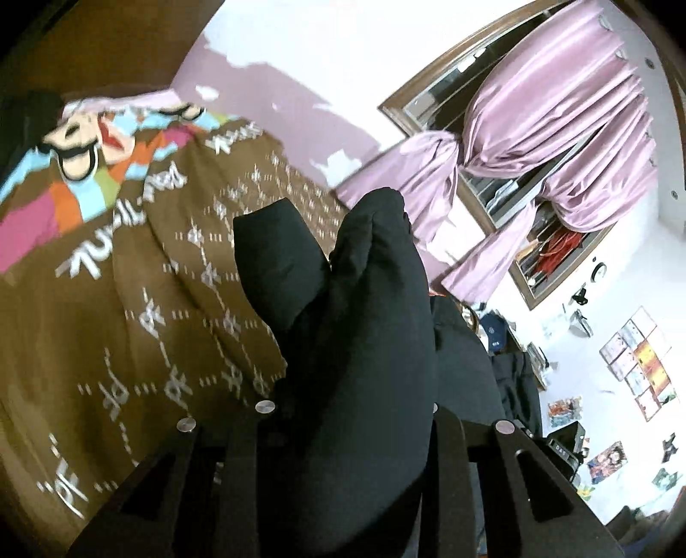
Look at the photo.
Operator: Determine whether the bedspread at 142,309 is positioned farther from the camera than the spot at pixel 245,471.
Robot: yep
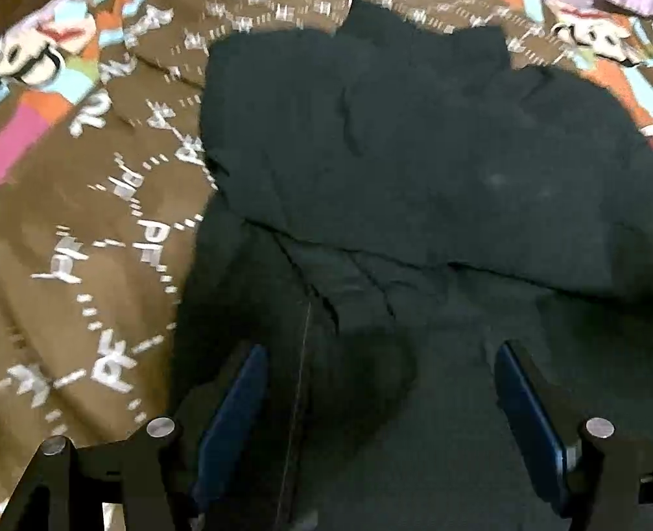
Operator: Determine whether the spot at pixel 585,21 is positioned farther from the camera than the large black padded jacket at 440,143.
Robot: yep
